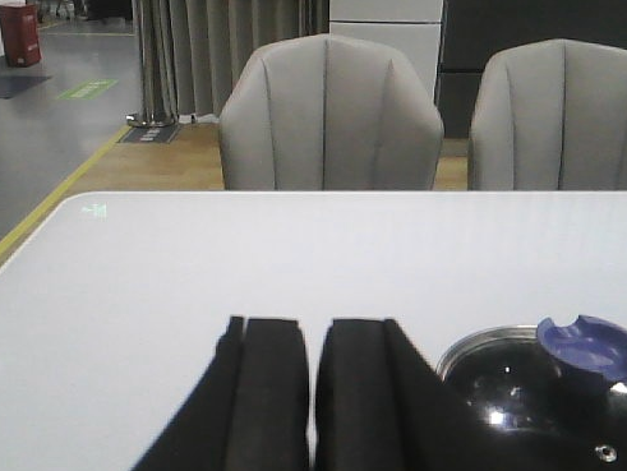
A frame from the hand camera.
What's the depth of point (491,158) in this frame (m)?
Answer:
1.287 m, roughly.
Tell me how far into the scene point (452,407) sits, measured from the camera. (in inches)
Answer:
About 3.3 in from the camera.
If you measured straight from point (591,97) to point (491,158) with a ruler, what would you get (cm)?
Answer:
Straight line: 27.6 cm.
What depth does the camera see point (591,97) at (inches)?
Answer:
Approximately 52.9 in.
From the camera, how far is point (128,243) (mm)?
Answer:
Approximately 783 mm.
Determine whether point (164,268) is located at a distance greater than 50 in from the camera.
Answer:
no
